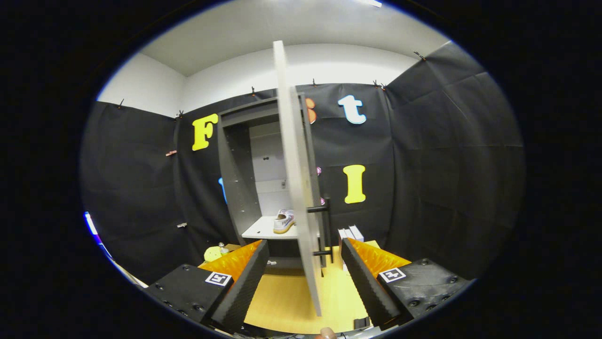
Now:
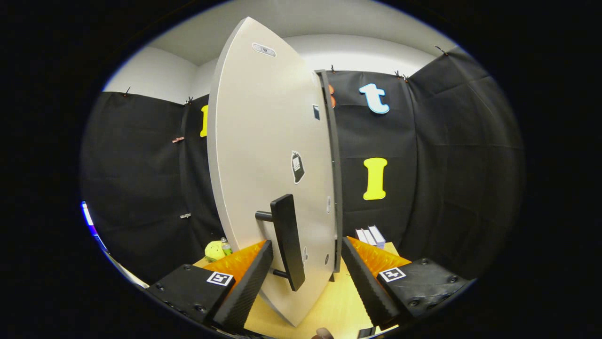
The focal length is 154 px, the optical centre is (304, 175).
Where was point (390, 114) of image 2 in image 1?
[367, 124]
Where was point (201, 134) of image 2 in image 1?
[193, 148]
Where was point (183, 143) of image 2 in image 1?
[176, 156]
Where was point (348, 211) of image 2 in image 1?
[332, 214]
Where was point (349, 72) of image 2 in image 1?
[329, 85]
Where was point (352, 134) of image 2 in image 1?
[332, 144]
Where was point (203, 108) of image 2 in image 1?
[194, 122]
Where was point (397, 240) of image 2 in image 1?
[382, 239]
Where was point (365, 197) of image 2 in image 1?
[346, 200]
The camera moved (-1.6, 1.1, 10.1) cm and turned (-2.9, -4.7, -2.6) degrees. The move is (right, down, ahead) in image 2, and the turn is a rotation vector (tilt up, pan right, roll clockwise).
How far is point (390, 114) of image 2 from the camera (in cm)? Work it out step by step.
Match in image 1: (367, 124)
Lens distortion: too large to triangulate
Estimated depth ≈ 84.7 cm
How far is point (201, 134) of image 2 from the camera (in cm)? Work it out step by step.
Match in image 1: (193, 148)
Lens distortion: too large to triangulate
Estimated depth ≈ 90.2 cm
